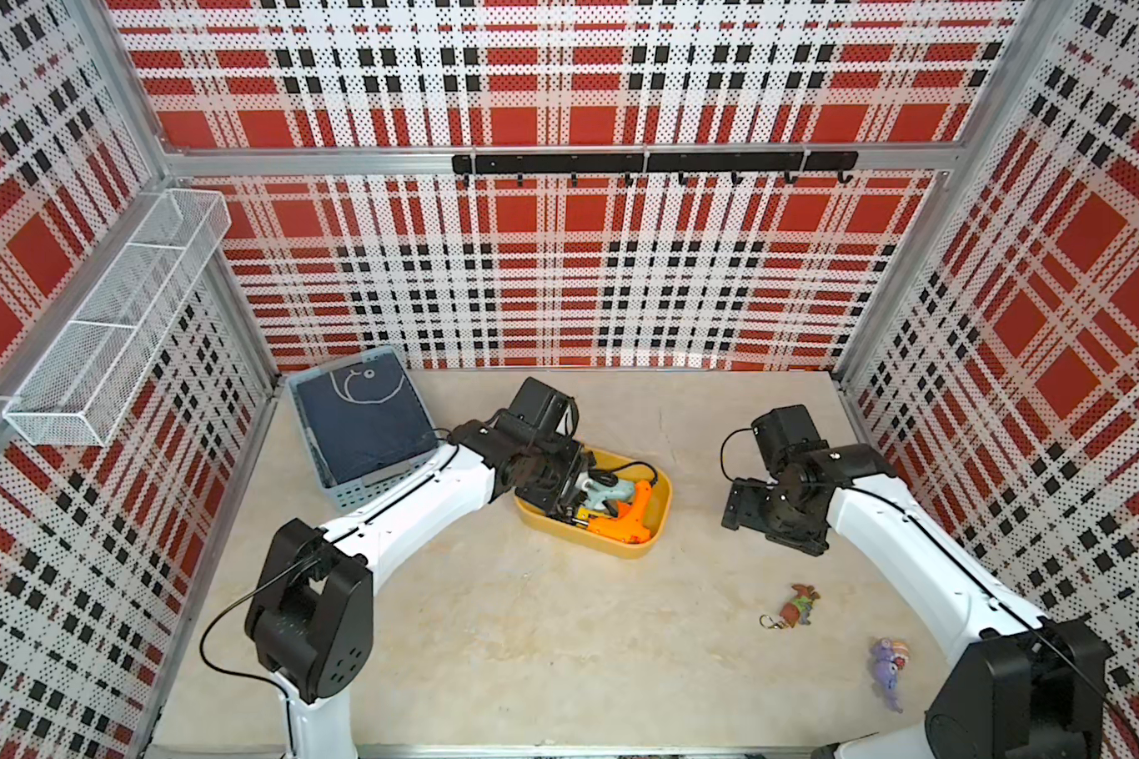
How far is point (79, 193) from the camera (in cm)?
76.7
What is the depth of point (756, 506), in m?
0.775
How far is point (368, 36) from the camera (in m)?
0.800
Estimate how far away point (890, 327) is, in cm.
113.6
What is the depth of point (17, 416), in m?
0.622
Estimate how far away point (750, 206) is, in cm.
100.5
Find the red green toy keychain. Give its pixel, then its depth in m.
(797, 611), 0.904 m
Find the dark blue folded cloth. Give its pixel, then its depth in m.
(362, 418), 1.082 m
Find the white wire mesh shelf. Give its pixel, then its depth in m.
(86, 382), 0.704 m
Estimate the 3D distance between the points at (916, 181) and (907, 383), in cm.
34.1
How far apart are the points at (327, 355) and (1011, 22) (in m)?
1.203
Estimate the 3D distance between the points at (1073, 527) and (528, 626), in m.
0.716
